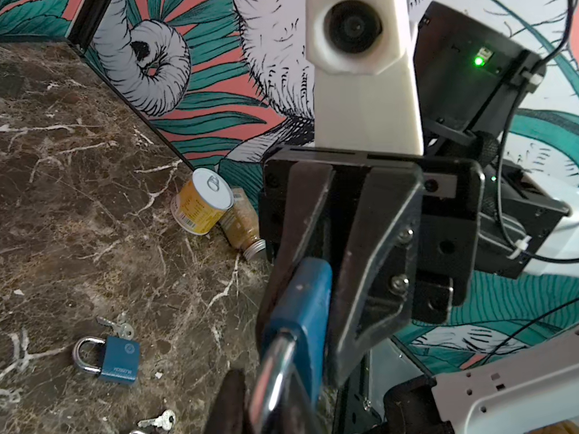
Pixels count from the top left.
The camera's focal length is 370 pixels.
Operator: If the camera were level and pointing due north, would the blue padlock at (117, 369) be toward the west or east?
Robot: West
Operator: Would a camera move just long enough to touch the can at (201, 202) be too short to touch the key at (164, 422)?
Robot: No
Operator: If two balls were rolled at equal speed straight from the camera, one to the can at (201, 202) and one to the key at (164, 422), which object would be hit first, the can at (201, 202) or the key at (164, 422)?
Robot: The key
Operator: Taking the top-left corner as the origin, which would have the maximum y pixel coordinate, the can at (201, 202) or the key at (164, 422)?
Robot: The key
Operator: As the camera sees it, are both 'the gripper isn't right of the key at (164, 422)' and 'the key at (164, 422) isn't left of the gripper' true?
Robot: No
